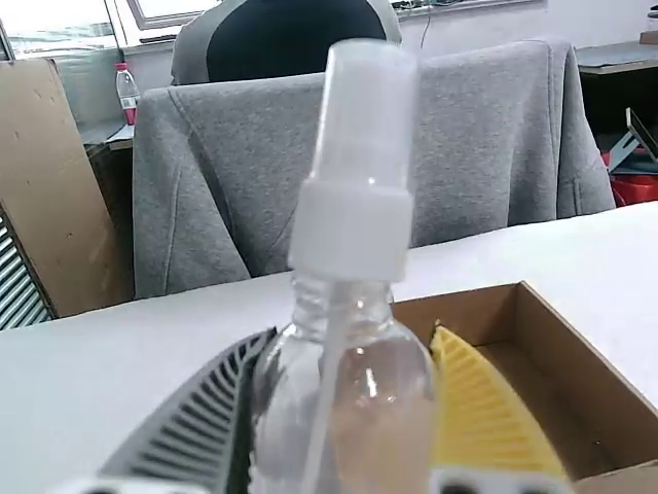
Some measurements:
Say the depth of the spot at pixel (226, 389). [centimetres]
12.5 cm.

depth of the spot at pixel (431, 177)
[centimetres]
That's 54.0 cm.

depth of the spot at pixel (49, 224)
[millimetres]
Around 884 mm.

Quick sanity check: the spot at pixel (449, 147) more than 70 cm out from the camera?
No.

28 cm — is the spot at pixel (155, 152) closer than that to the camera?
No.

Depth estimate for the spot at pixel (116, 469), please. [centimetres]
Roughly 10.0 cm.

